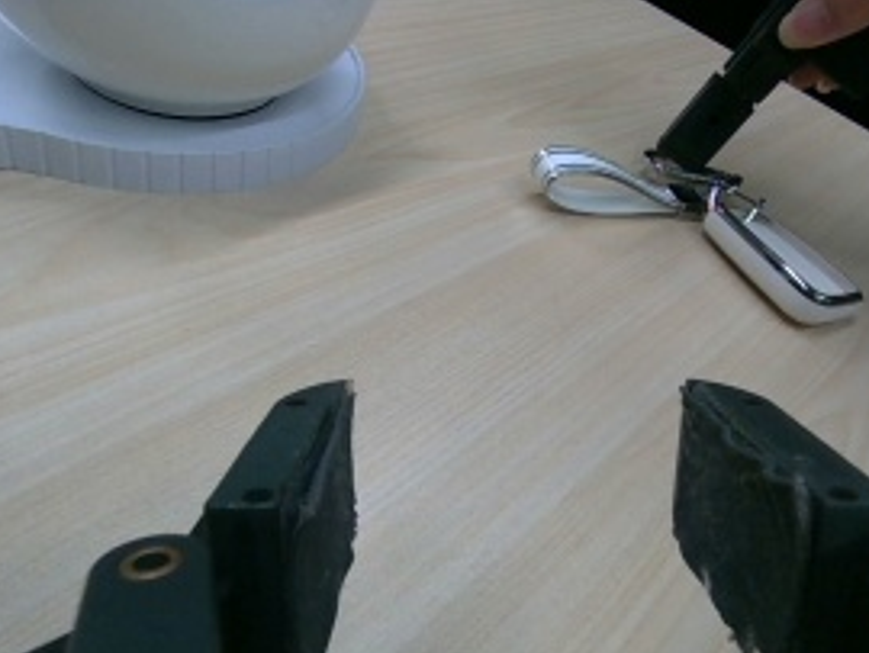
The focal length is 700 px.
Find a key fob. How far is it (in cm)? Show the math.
Position in the image: (812, 294)
Endpoints: (708, 206), (842, 317)
Apparent span = sqrt((842 - 708)**2 + (317 - 206)**2) = 174 px
Real span ~ 7.2 cm
Depth = focal length * real span / apparent span = 700 * 7.2 / 174 = 29.0 cm
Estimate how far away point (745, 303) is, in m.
0.284
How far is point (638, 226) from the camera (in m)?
0.303
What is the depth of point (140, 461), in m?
0.165
